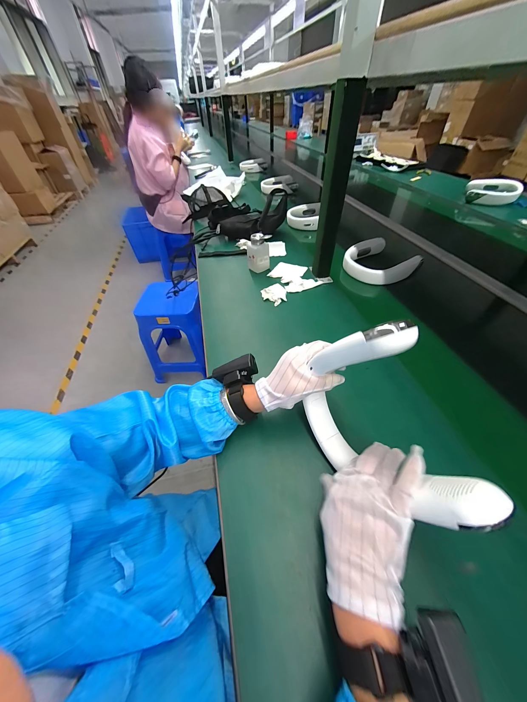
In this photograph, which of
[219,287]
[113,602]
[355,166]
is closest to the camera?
[113,602]

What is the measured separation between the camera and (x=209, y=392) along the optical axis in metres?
0.372

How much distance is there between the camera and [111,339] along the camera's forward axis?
1.750 metres

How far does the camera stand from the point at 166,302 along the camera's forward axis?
1.154m

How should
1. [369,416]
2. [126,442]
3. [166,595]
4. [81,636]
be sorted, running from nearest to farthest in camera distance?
[81,636]
[166,595]
[126,442]
[369,416]

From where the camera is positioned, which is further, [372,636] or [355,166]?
[355,166]

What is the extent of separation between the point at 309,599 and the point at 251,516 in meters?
0.104

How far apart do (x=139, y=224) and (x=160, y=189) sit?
632 millimetres

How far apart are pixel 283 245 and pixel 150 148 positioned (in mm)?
1255

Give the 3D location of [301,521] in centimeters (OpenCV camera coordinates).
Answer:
(4.9, 22.5, 31.2)

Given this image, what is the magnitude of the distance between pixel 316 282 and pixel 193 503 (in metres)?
0.624

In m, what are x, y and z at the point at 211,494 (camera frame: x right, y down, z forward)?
(-0.113, 0.312, 0.515)

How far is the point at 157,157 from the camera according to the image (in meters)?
1.488

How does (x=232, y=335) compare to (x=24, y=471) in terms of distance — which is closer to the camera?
(x=24, y=471)

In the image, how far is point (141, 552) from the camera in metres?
0.256

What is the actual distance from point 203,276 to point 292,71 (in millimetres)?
654

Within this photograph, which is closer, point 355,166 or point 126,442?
point 126,442

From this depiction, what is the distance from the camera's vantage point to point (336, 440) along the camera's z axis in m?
0.358

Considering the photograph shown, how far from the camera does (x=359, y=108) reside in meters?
0.461

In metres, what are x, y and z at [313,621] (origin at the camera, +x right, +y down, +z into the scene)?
(0.054, 0.291, 0.254)

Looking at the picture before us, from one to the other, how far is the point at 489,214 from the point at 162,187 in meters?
1.926

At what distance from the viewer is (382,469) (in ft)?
0.887

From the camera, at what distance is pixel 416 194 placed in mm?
1384
